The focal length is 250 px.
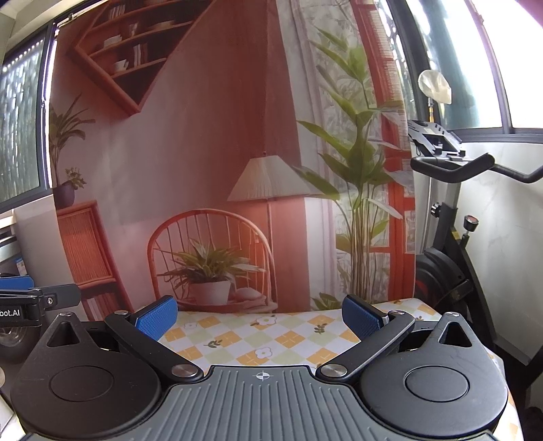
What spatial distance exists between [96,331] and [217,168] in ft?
2.211

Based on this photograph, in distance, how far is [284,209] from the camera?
0.750 m

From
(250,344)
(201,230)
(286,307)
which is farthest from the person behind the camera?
(286,307)

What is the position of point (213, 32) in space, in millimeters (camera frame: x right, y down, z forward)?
(-142, -631, 587)

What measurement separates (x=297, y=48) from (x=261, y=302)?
2.760ft

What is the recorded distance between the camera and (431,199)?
103.6cm

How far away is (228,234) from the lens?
0.770 metres

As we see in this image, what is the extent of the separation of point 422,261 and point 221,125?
0.874 m

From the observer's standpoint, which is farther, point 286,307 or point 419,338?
point 286,307

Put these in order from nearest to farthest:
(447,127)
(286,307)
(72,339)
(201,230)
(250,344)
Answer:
(72,339) → (250,344) → (201,230) → (286,307) → (447,127)

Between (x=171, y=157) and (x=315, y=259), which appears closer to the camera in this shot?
(x=171, y=157)

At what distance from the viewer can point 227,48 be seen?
606 millimetres

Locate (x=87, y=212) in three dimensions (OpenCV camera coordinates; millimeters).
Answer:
(-579, -82, 710)

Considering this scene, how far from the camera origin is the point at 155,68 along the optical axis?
0.606 meters

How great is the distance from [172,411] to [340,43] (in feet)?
3.015

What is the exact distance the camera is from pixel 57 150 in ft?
2.106

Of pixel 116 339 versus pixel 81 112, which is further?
pixel 81 112

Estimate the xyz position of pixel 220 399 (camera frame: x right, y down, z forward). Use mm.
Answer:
(-9, 36, 48)

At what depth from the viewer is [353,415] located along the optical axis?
0.135 feet

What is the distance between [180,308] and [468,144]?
1.319 metres

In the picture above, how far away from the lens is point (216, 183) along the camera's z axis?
0.716 m

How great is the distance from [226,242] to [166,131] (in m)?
0.385

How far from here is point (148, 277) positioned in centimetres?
81.1
